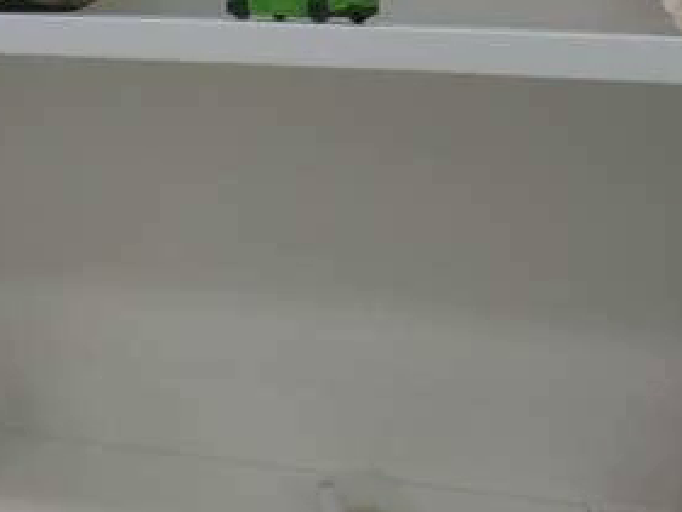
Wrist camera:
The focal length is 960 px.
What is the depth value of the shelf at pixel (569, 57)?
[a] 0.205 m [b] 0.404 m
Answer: [b] 0.404 m
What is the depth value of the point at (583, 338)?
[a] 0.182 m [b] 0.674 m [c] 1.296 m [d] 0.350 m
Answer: [b] 0.674 m
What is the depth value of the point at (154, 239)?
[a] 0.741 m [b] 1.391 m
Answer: [a] 0.741 m
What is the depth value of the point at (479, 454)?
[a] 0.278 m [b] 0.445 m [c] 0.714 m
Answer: [c] 0.714 m
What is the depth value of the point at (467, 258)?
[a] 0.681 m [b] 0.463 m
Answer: [a] 0.681 m
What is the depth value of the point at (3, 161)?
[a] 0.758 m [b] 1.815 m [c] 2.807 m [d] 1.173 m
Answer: [a] 0.758 m
